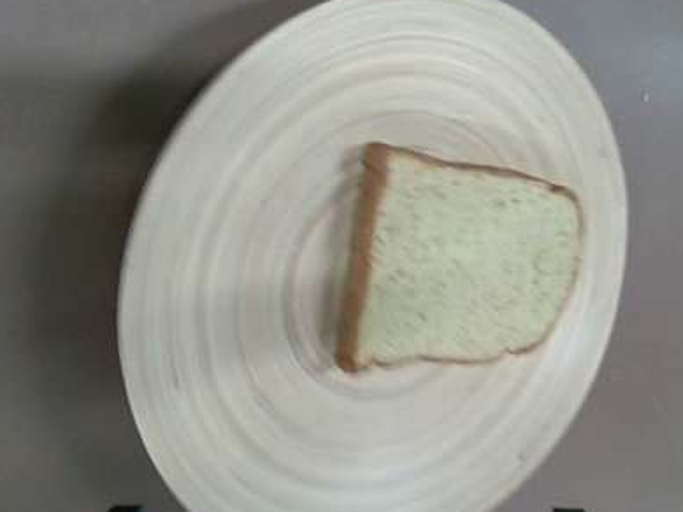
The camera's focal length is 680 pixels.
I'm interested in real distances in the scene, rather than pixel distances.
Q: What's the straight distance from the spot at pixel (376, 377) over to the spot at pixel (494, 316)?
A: Approx. 7.6 cm
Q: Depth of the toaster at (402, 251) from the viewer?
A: No toaster visible
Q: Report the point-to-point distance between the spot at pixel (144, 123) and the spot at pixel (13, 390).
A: Approx. 12.8 cm
